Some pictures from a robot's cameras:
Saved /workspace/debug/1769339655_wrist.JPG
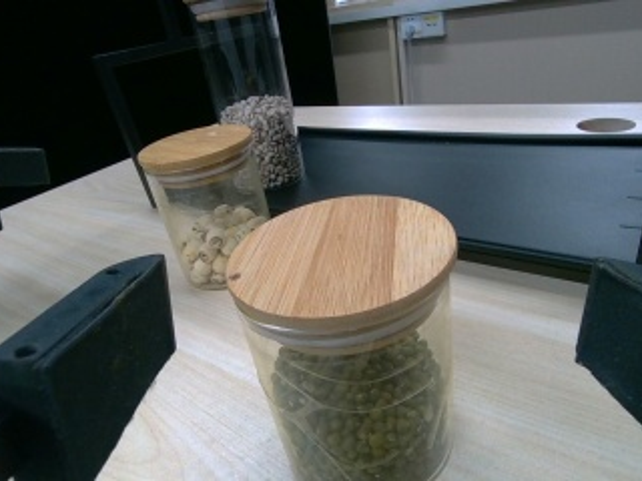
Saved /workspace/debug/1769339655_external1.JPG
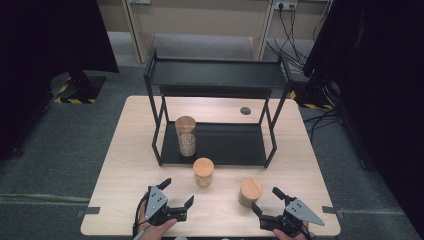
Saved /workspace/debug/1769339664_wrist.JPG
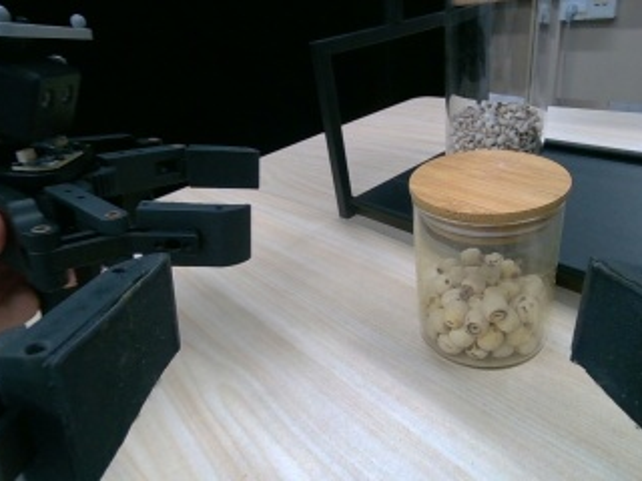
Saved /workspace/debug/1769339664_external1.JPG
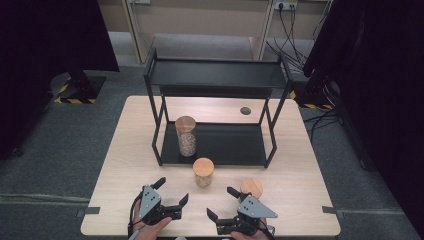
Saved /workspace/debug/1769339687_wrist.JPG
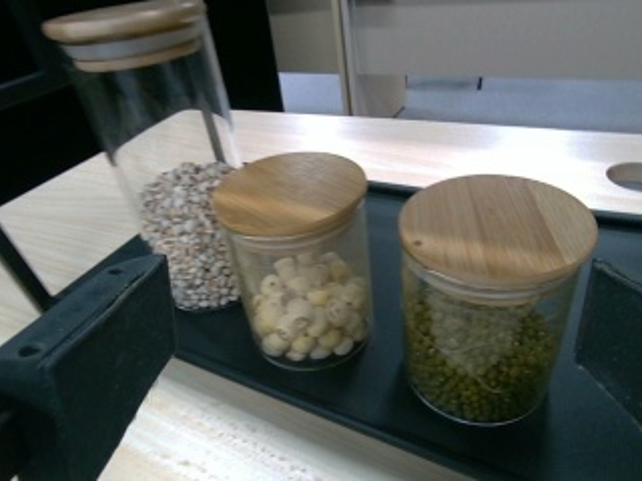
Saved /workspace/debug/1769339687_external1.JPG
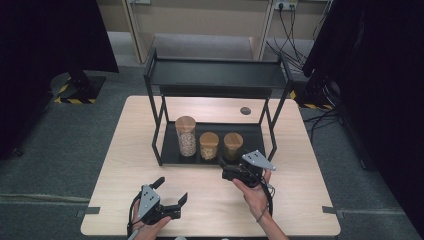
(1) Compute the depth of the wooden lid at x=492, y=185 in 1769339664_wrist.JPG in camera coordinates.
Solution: 0.195 m
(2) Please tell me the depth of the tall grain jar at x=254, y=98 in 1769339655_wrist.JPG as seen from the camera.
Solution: 0.370 m
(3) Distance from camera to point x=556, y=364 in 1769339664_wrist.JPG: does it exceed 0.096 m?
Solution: yep
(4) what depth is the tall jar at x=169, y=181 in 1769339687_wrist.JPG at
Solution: 0.231 m
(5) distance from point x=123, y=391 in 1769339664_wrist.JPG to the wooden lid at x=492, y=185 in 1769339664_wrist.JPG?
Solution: 0.171 m
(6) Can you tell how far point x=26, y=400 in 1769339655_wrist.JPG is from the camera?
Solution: 0.060 m
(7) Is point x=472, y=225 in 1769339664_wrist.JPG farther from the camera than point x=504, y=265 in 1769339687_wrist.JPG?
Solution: yep
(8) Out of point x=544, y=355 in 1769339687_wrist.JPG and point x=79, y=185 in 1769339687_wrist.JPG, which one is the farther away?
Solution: point x=79, y=185 in 1769339687_wrist.JPG
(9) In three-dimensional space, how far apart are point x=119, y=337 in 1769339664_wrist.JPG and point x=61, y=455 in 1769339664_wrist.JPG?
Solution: 0.018 m
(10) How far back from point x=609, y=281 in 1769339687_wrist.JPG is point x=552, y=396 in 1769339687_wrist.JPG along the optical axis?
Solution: 0.126 m
